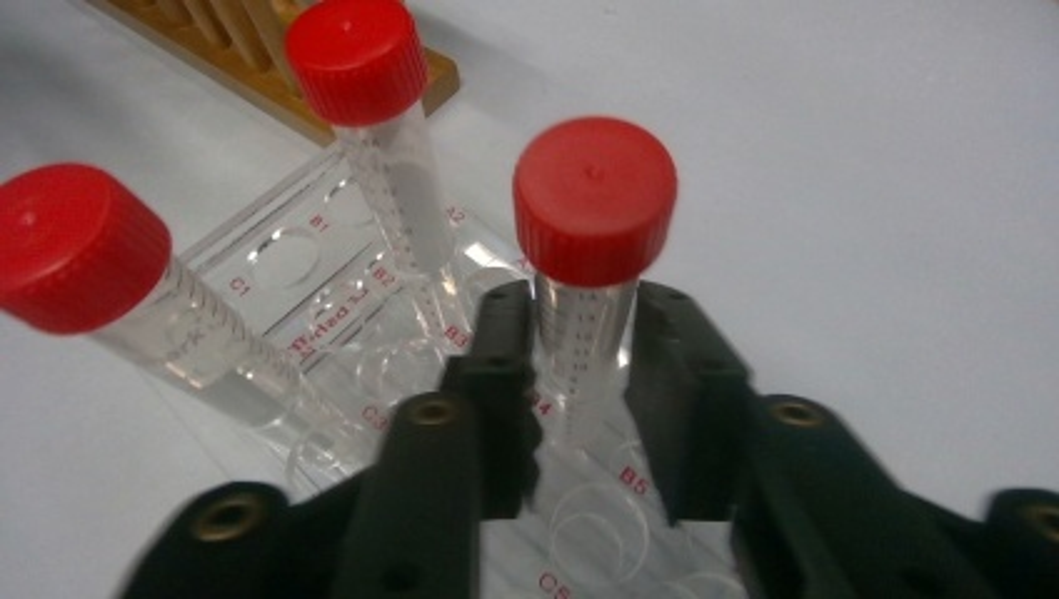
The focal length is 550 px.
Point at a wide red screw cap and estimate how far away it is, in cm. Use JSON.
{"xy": [355, 48], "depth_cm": 8.1}
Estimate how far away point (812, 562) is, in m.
0.05
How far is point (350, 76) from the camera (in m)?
0.08
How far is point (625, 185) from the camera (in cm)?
5.6
